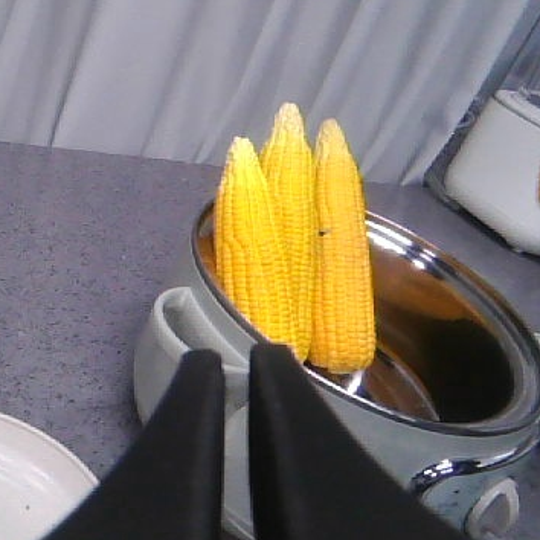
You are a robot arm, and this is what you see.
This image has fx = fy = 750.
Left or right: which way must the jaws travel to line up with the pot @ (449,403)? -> right
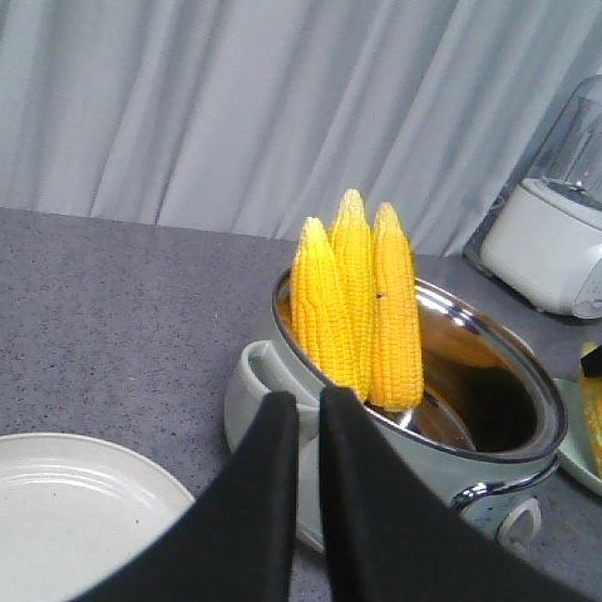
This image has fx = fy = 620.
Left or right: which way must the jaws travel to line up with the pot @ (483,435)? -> right
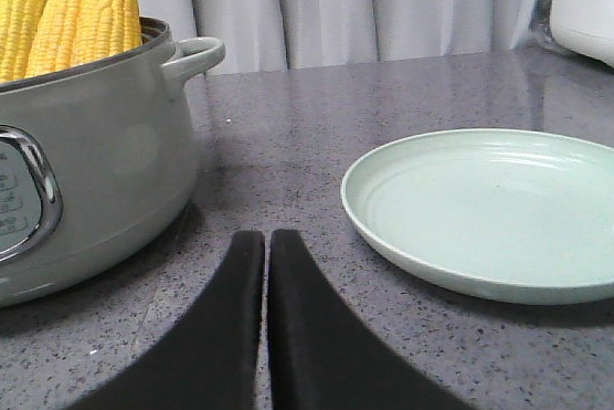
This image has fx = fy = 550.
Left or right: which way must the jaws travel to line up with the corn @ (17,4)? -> left
